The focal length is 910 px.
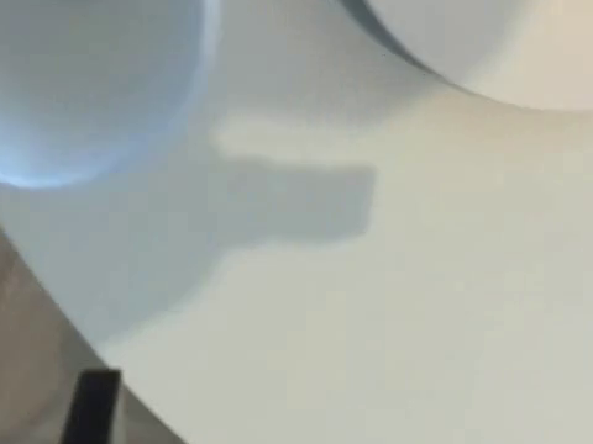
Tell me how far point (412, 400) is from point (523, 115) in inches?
6.01

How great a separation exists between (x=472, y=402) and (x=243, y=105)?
7.74 inches

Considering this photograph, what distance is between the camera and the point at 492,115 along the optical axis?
369mm

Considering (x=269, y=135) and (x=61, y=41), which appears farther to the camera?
(x=269, y=135)

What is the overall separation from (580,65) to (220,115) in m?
0.131

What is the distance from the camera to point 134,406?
53.91 inches

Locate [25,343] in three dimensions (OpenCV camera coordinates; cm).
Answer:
(-39.9, 17.8, 129.0)

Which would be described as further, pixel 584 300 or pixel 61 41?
pixel 584 300

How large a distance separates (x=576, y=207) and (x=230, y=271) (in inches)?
5.80

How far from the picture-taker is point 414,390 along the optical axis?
444 mm

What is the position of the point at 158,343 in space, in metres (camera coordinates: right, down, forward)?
(-0.064, 0.056, 0.413)

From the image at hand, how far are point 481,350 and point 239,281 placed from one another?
122 millimetres

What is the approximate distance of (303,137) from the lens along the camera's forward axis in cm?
36.5

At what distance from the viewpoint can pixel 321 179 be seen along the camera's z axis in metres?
0.376

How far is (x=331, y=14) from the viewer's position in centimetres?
34.0

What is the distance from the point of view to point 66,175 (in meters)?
0.229

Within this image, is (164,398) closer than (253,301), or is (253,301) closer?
(253,301)

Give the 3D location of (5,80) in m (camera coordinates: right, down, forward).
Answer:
(-0.080, -0.039, 0.245)

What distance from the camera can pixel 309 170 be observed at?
1.226 feet

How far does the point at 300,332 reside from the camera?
0.418 metres

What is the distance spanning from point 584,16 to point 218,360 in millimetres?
211

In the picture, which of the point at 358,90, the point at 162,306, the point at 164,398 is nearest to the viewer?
the point at 358,90

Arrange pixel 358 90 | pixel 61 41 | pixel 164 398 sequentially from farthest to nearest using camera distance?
pixel 164 398, pixel 358 90, pixel 61 41
